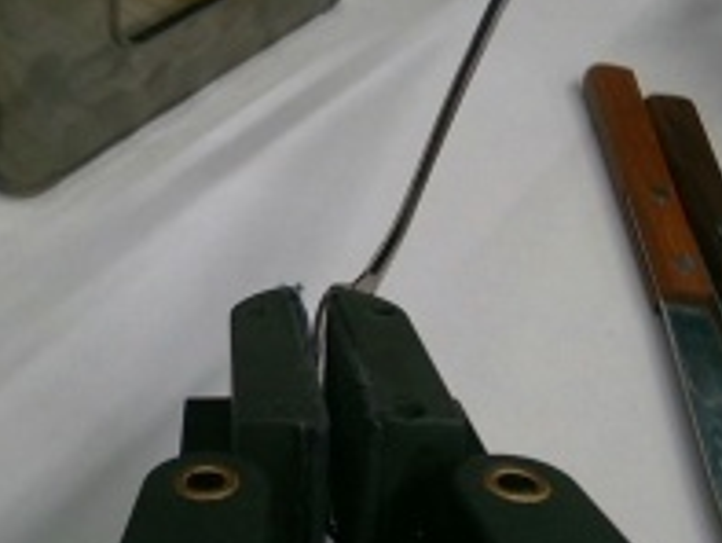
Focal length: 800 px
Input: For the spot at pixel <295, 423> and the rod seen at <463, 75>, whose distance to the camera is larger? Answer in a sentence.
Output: In terms of distance to the camera, between the spot at pixel <295, 423> and the rod seen at <463, 75> the larger belongs to the rod seen at <463, 75>.
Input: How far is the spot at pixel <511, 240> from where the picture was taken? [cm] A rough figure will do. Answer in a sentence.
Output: The spot at pixel <511, 240> appears at a camera distance of 23 cm.
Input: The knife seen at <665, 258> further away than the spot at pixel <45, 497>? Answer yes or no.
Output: Yes
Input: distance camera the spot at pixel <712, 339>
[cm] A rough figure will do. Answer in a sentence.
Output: The estimated depth of the spot at pixel <712, 339> from the camera is 21 cm.
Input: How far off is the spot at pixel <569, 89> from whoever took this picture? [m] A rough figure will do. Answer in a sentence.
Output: The spot at pixel <569, 89> appears at a camera distance of 0.28 m.
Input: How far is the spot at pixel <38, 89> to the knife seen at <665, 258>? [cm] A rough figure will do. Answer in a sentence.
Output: Between the spot at pixel <38, 89> and the knife seen at <665, 258>, the distance is 16 cm.
